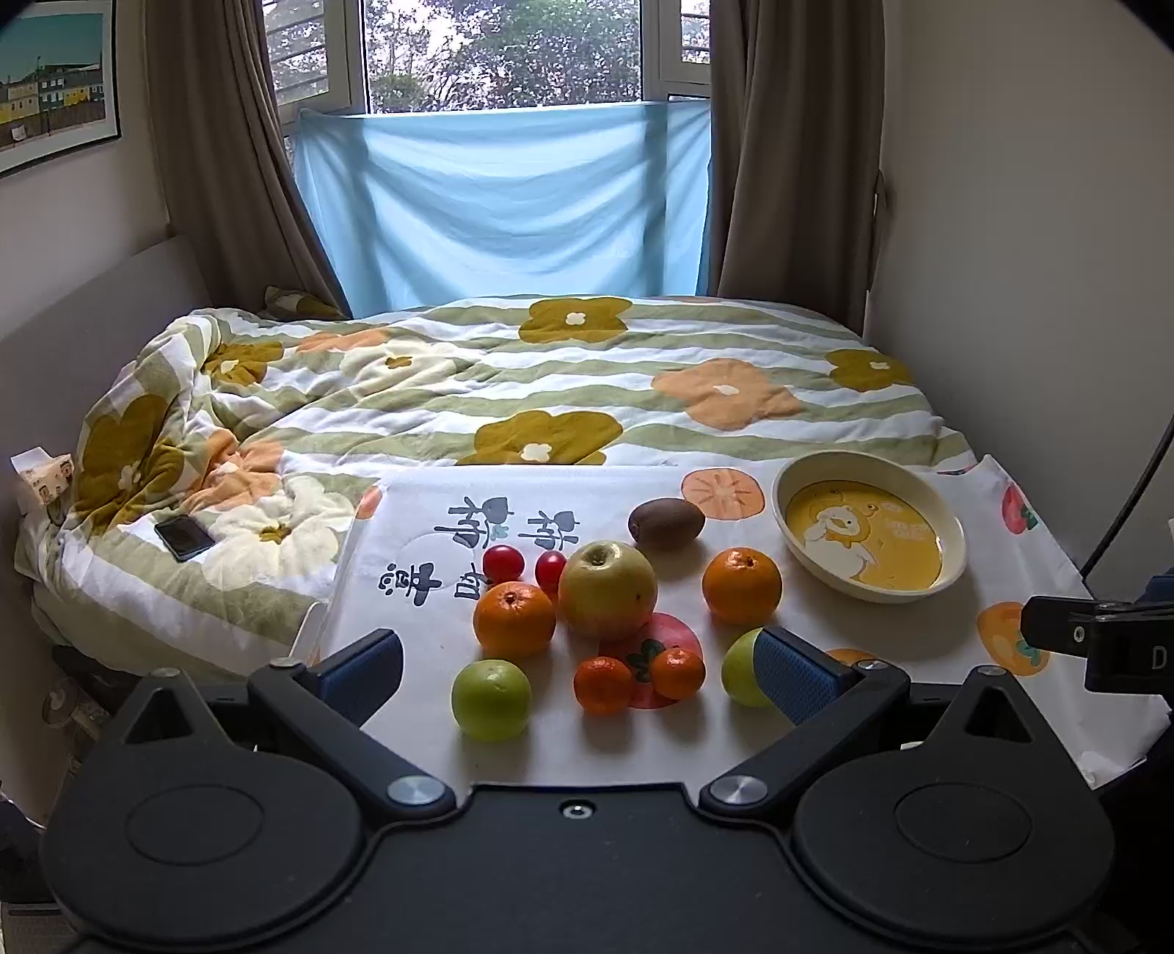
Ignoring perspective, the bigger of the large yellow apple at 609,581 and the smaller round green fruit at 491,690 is the large yellow apple.
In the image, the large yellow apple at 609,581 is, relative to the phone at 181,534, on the right.
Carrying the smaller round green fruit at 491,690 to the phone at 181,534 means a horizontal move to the left in the frame.
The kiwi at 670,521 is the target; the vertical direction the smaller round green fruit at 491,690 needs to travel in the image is up.
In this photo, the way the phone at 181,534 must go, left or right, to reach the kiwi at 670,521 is right.
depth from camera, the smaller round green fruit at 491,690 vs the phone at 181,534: closer
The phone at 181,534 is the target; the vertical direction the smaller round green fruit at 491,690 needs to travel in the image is up.
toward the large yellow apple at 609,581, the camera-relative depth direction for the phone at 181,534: closer
